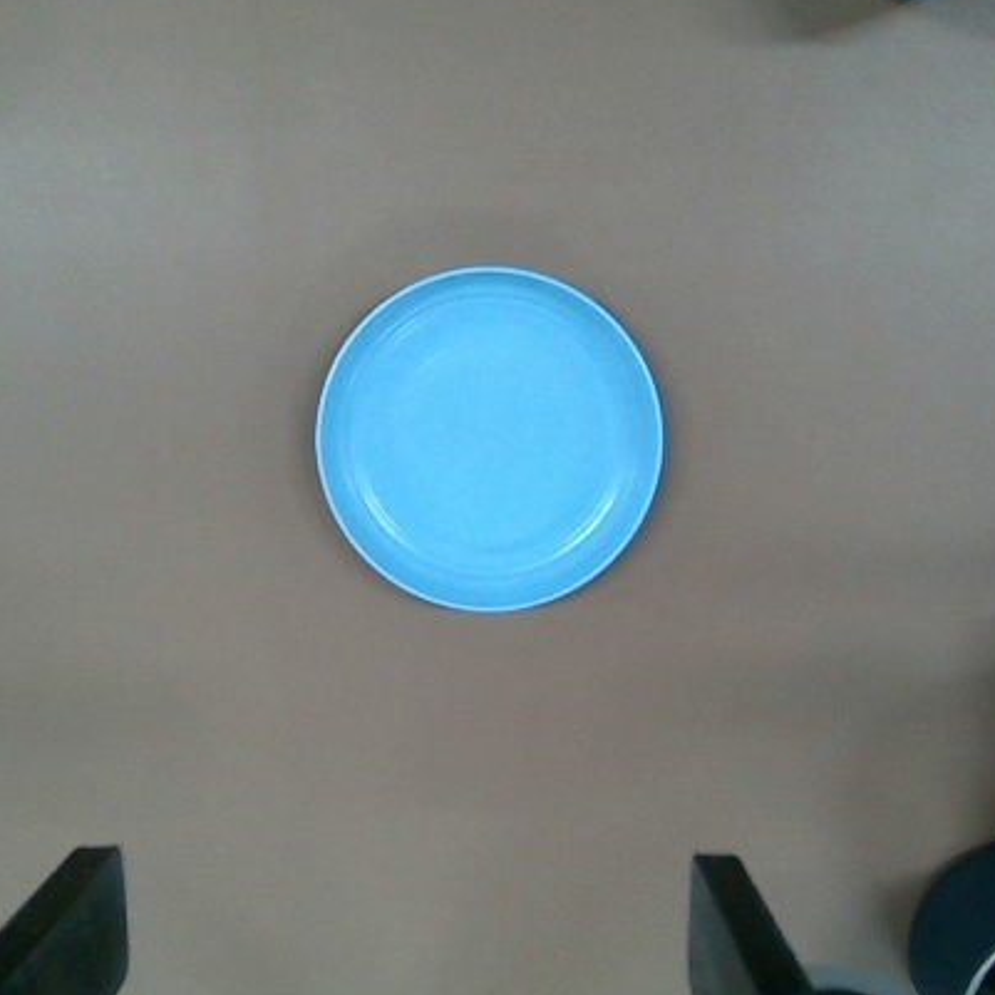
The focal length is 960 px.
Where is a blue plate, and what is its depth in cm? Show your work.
Pixel: (487, 437)
Endpoints: (316, 439), (661, 439)
Apparent size = 661 - 316 = 345 px
Physical size ~ 19.8 cm
Distance = focal length * physical size / apparent size = 960 * 19.8 / 345 = 55.1 cm
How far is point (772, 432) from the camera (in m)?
0.56
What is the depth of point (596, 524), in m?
0.57
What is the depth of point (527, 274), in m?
0.53
